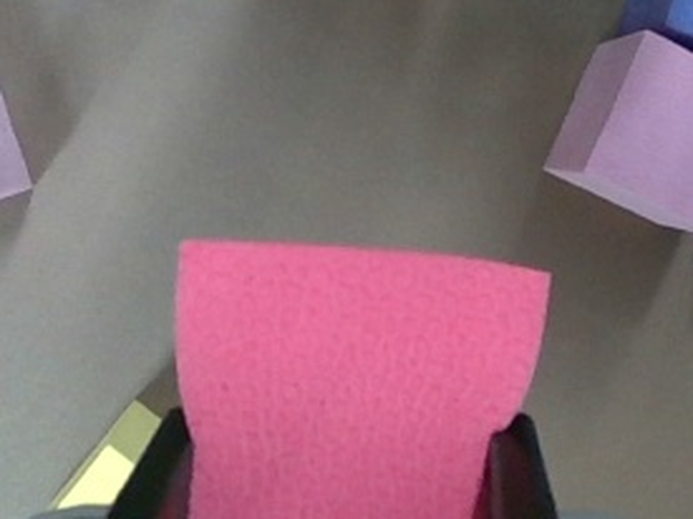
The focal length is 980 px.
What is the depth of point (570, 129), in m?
0.41
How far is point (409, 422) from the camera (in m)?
0.14
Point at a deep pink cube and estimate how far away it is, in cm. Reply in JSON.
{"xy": [351, 457], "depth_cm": 14.2}
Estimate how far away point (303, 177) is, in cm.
41.4
